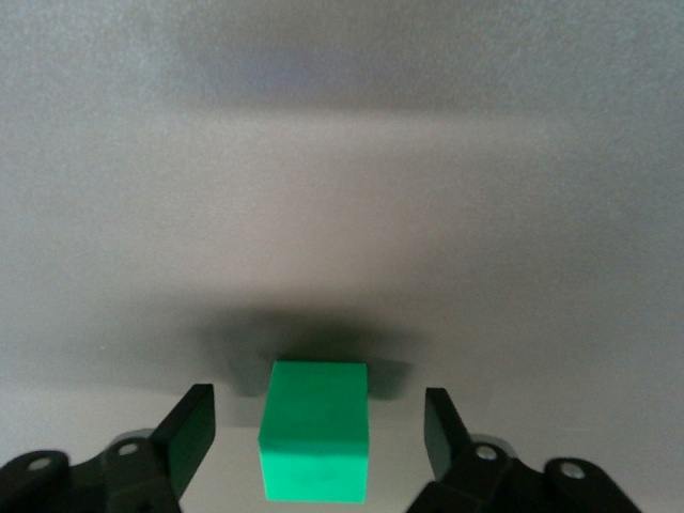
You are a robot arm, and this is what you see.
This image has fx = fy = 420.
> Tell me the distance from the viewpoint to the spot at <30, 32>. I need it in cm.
Roughly 10.0 cm
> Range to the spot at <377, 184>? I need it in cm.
Roughly 11.6 cm
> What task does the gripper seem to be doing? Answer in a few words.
Picking up or placing a block
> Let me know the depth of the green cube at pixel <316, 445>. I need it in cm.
Roughly 12.3 cm
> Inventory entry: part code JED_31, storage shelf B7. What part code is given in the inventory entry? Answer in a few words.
JED_31
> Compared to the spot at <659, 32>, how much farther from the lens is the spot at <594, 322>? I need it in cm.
Roughly 4.2 cm
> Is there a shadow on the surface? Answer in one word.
Yes
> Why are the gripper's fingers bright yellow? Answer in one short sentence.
The gripper's fingers are black, not bright yellow.
